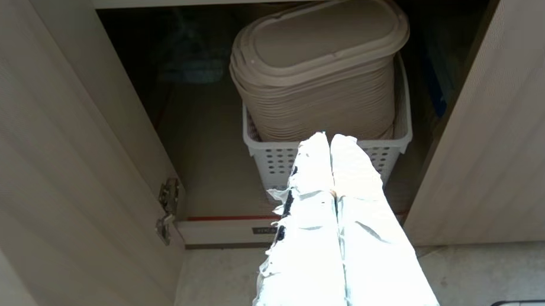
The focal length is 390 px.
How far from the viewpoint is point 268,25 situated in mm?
548

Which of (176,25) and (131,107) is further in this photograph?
(176,25)

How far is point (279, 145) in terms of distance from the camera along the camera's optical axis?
585 millimetres

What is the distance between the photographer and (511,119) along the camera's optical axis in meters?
0.422

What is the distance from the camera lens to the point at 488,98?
39.7 centimetres

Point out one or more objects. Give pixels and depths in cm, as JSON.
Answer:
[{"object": "white perforated basket", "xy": [277, 162], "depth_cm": 63.0}]

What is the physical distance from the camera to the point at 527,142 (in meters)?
0.457

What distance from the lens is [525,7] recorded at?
31.1 centimetres

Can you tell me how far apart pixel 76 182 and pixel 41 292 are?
0.114m

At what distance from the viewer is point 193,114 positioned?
925 mm

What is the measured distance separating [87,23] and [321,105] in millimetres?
309

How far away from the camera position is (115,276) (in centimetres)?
49.2

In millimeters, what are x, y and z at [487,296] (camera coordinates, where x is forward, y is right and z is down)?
(681, 405, 270)

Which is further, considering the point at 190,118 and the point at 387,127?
the point at 190,118

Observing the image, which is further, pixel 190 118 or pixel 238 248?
pixel 190 118

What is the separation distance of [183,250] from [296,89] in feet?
1.290

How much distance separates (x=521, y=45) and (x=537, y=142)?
0.175 metres

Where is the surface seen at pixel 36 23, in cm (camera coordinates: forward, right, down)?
(36.8, -21.5, -11.8)
